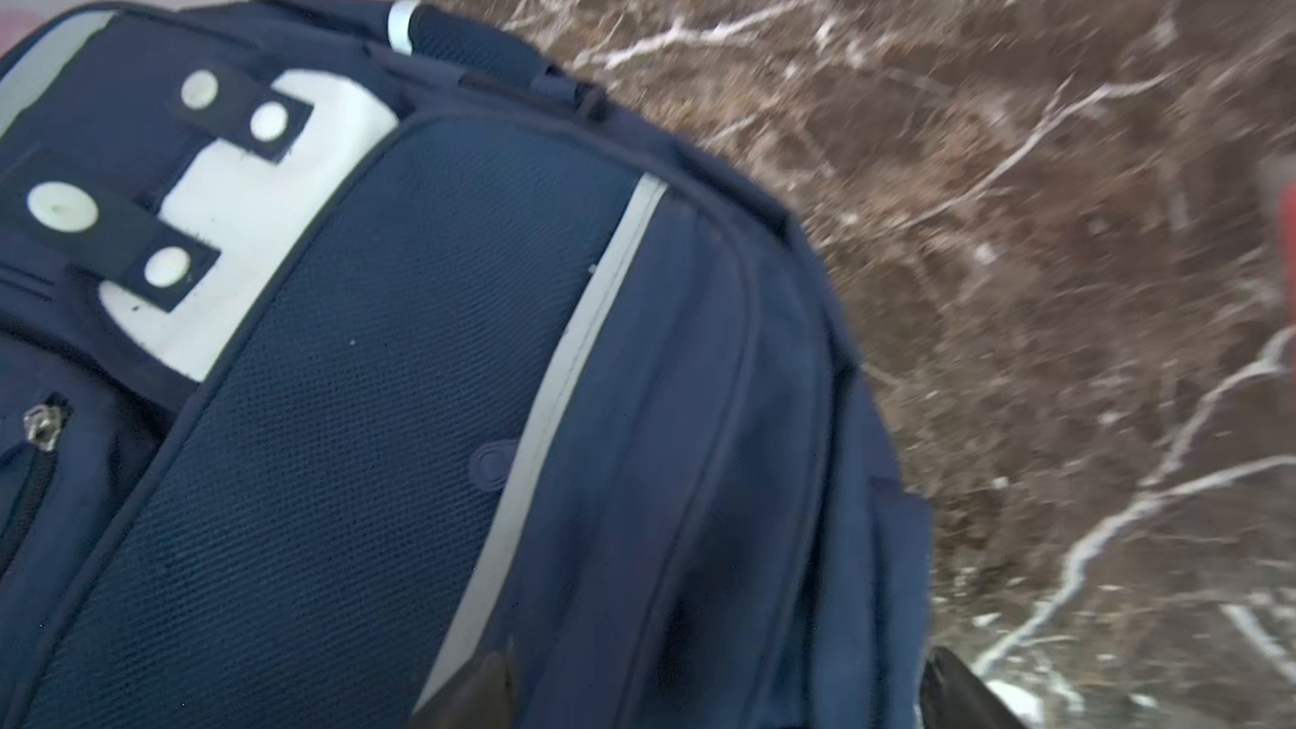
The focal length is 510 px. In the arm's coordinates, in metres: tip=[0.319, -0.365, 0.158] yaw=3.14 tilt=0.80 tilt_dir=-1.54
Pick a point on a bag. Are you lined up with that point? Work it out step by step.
Bag: pixel (432, 384)
Where the gripper would land if it went straight down: (711, 638)
Error right in the image ≈ -0.086 m
Error up in the image ≈ 0.070 m
Image right, in the arm's axes = (cos(yaw), sin(yaw)) = (cos(3.14), sin(3.14)) = (-1.000, 0.002)
Image up, in the arm's axes = (-sin(yaw), cos(yaw)) = (-0.002, -1.000)
Move = error right × image right + error up × image up = -0.086 × (-1.000, 0.002) + 0.070 × (-0.002, -1.000) = (0.086, -0.070) m
Goal = tip + move = (0.319, -0.365) + (0.086, -0.070) = (0.405, -0.435) m
Length of the move = √(0.086² + (-0.070)²) = 0.111 m
Lined up (within 0.02 m)? 0.111 ≥ 0.02, so no
